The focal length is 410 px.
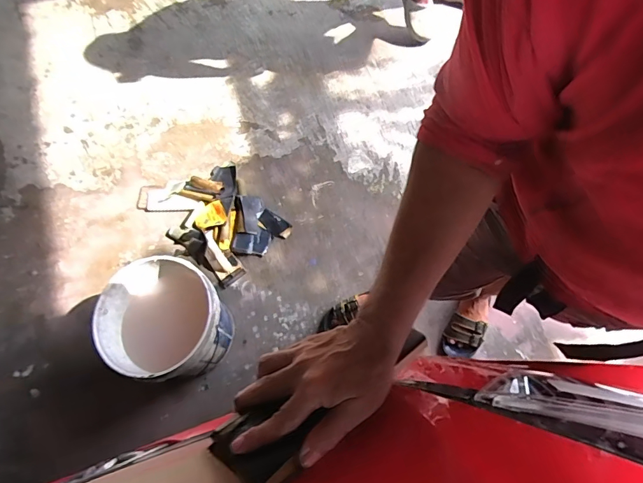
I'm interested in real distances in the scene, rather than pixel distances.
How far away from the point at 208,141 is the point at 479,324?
3.783 feet

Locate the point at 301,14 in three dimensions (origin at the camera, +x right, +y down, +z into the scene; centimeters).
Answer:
(-8.6, -96.8, 177.2)

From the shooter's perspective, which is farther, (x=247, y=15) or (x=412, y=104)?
(x=247, y=15)

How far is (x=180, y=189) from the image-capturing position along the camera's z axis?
1457 millimetres

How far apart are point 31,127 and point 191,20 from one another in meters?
0.782

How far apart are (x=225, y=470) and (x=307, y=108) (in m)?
1.428

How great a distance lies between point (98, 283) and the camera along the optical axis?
1.384 metres

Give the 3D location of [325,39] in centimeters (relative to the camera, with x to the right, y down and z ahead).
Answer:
(1.5, -85.2, 174.5)

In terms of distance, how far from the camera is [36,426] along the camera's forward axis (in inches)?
49.66

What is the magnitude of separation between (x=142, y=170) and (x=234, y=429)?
1.335 metres

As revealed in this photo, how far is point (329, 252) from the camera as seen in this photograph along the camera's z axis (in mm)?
1385

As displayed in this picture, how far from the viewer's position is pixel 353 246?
1404mm

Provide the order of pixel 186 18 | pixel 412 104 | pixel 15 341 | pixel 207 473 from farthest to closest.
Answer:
1. pixel 186 18
2. pixel 412 104
3. pixel 15 341
4. pixel 207 473

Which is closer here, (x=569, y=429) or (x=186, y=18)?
(x=569, y=429)

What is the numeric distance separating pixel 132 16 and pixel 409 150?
1.319 metres

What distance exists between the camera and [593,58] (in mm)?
217

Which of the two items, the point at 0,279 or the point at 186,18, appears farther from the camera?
the point at 186,18

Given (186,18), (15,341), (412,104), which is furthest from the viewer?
(186,18)

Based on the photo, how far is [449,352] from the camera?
1.243 m

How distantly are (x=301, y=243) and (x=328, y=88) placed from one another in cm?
66.3

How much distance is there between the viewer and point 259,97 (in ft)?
5.346

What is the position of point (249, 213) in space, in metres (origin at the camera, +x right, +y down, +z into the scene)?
(-0.250, -0.098, 1.430)

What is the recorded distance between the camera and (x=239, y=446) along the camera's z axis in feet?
1.220
